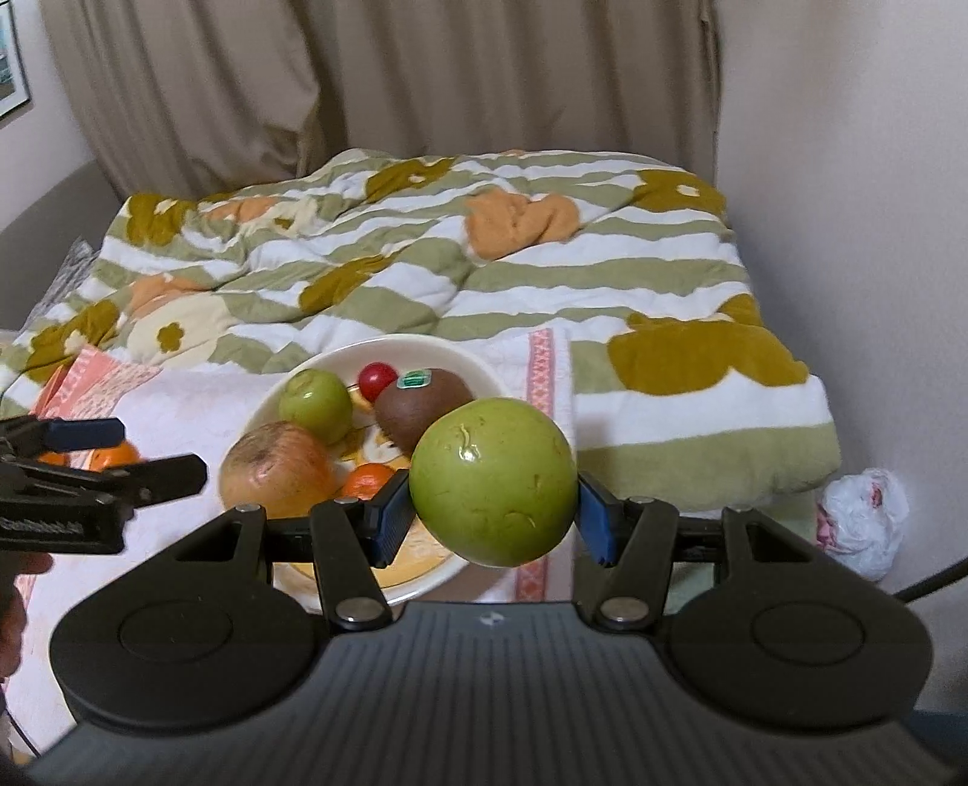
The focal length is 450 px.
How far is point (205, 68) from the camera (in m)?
0.931
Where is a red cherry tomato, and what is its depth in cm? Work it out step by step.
Pixel: (374, 378)
Endpoints: (360, 392), (389, 365)
Size in pixels = sqrt((389 - 360)**2 + (392 - 365)**2) = 40 px
Real size ~ 2.9 cm
Depth = focal length * real size / size in pixels = 450 * 2.9 / 40 = 32.6 cm
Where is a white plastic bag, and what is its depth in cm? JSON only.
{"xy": [862, 511], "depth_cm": 43.4}
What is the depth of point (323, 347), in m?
0.618
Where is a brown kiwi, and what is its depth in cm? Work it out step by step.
Pixel: (421, 396)
Endpoints: (384, 433), (453, 373)
Size in pixels = sqrt((453 - 384)**2 + (433 - 373)**2) = 91 px
Real size ~ 5.8 cm
Depth = focal length * real size / size in pixels = 450 * 5.8 / 91 = 28.7 cm
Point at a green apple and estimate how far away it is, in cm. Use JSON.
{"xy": [492, 470], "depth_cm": 11.6}
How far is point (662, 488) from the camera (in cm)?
39.5
